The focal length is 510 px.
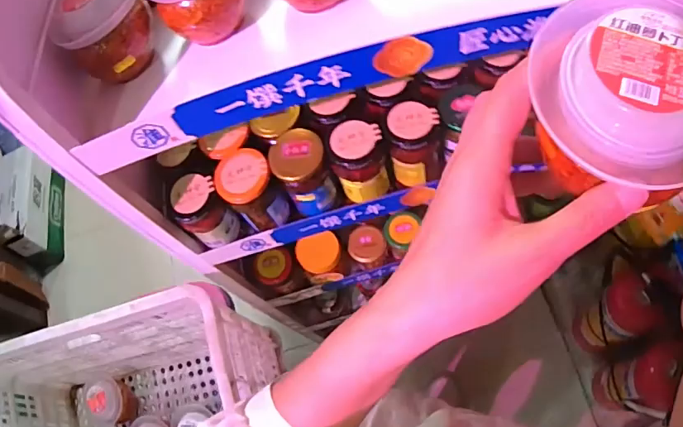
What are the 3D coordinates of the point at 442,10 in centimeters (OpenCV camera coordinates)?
(8.7, -18.8, 43.9)

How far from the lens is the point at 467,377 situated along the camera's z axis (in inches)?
49.79

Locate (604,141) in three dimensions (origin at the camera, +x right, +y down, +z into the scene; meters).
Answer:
(0.107, -0.030, 0.189)

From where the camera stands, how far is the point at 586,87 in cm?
18.7

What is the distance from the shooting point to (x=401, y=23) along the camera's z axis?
0.440 m

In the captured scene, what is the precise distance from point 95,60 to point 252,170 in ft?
0.717

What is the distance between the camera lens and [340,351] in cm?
24.4

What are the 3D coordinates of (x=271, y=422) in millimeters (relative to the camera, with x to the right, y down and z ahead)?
(-47, 122, 284)

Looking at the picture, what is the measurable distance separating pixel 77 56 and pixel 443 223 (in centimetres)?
39.4

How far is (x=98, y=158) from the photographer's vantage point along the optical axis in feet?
1.359

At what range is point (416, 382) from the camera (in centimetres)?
127.2

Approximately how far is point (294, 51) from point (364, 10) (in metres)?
0.076

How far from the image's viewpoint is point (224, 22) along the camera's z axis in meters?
0.440

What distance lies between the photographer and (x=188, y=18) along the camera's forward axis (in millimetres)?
415

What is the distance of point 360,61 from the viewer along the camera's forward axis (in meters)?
0.398
